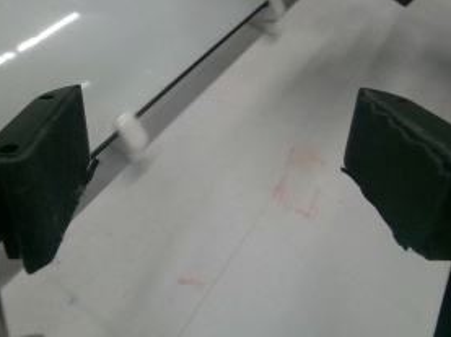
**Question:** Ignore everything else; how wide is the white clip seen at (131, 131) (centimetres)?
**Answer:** I'd say 1.4 centimetres.

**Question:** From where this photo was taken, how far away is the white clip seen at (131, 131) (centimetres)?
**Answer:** It's roughly 19.1 centimetres from the lens.

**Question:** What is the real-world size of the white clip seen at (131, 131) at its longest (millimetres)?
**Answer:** Estimated 25 millimetres.

